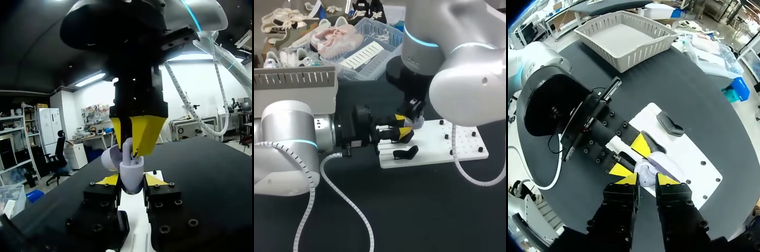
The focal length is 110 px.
Could you estimate how far the case @ (x=646, y=172) is from the camera? Round it. The case @ (x=646, y=172) sits about 10 centimeters away.
Range to the surface at (x=638, y=123)? Round it. The camera is 25 centimeters from the surface at (x=638, y=123).
distance the case @ (x=646, y=172) and the surface at (x=653, y=51)
Round it. Best guess: 34 centimeters.
Tell me how far it is between the surface at (x=642, y=120) and the surface at (x=601, y=104). Round it. ~14 centimeters
For this image, determine the depth of the surface at (x=642, y=120). Round it. 25 centimeters or so.
